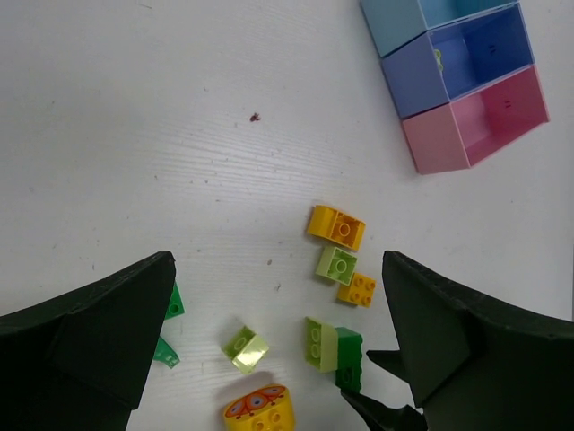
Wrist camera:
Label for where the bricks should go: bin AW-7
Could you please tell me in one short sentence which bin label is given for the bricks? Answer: The bricks should go in bin AW-7.
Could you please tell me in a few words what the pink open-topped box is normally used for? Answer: Holding or sorting small items
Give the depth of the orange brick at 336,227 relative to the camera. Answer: 35.9 cm
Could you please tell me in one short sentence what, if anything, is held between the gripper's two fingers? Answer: Nothing is held between the gripper's fingers.
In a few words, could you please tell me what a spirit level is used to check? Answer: Whether a surface is level or plumb
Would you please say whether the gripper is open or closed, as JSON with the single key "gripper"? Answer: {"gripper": "open"}
